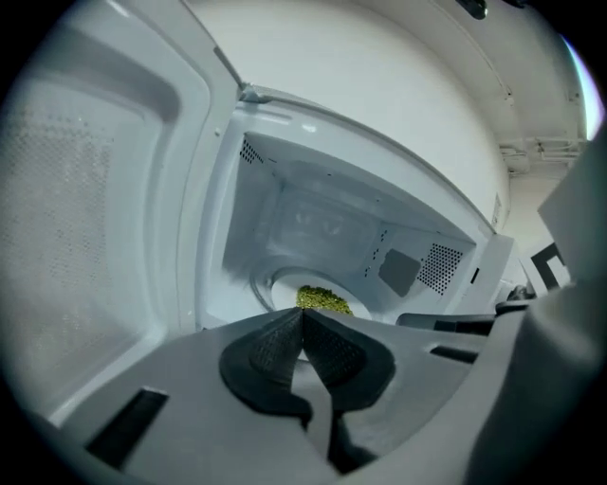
### Which has the larger depth value, the spot at (184, 193) or the spot at (299, 270)?
the spot at (299, 270)

### From the camera's point of view, is the spot at (288, 254) more than 20 centimetres away? Return a boolean.
true

### Along the viewing direction, how far away is the spot at (256, 307)? No need to be exact.
about 16 centimetres

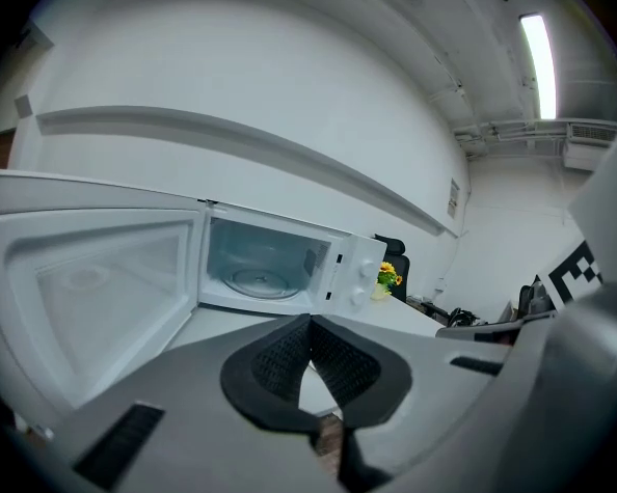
### Which has the larger depth value, the spot at (256, 111) or the spot at (312, 132)?
the spot at (312, 132)

### From the camera's point of view, is the spot at (437, 181) more than 100 centimetres away? Return a boolean.
true

### Along the viewing direction, how far away is the spot at (427, 329)? No need to be exact.
about 44 centimetres

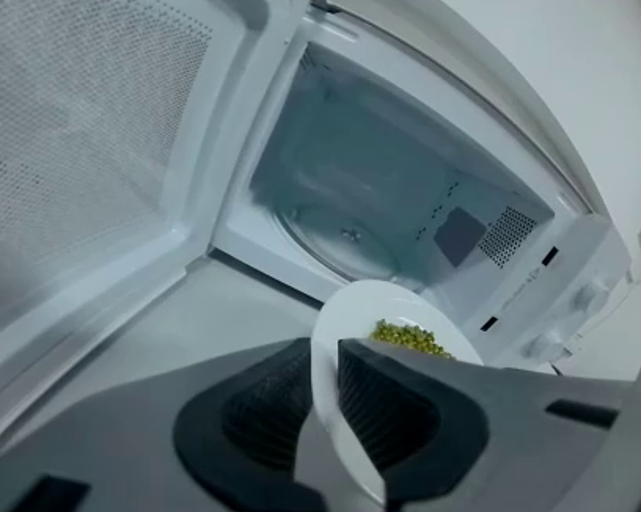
### Which has the larger depth value, the spot at (539, 211) or the spot at (490, 178)?
the spot at (490, 178)

### From the camera's point of view, is the spot at (286, 332) more than 10 centimetres away? Return a boolean.
true

### Along the viewing direction, how far away is the spot at (538, 165)? No need to be exact.
about 15 centimetres

